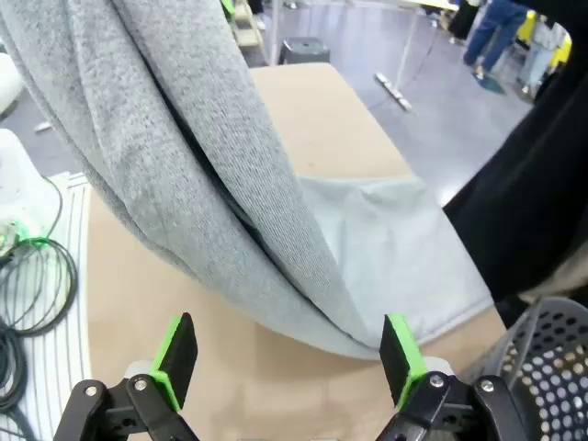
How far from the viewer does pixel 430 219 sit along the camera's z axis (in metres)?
0.54

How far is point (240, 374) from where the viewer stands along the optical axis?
0.38 m

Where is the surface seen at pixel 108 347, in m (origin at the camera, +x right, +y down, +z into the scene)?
(-0.246, 0.155, 0.376)

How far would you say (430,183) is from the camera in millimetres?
1778

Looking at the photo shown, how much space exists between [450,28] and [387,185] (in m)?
3.67

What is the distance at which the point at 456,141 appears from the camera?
2.02 meters

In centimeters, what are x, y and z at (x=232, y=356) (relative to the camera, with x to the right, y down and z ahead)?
(-7.6, 15.5, 39.0)

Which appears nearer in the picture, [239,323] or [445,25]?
[239,323]

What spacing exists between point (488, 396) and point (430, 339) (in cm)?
37.7

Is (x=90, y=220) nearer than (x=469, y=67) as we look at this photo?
Yes

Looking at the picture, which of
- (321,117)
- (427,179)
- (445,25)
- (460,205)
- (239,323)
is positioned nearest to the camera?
(239,323)

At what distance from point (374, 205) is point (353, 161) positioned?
0.347 feet

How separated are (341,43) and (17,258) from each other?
3020 millimetres

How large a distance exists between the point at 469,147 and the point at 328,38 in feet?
5.65

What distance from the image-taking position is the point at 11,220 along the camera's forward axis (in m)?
0.55

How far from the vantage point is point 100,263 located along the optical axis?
1.461 feet

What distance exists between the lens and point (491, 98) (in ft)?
8.07

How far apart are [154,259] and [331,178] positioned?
0.32 m

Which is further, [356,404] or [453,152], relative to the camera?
[453,152]

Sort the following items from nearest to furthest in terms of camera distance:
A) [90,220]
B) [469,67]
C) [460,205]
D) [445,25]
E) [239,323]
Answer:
[239,323], [90,220], [460,205], [469,67], [445,25]

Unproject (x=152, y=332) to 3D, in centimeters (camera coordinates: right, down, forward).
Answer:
(-18.5, 13.2, 39.6)

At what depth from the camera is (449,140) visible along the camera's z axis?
2025 millimetres

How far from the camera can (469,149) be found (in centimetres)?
199.5
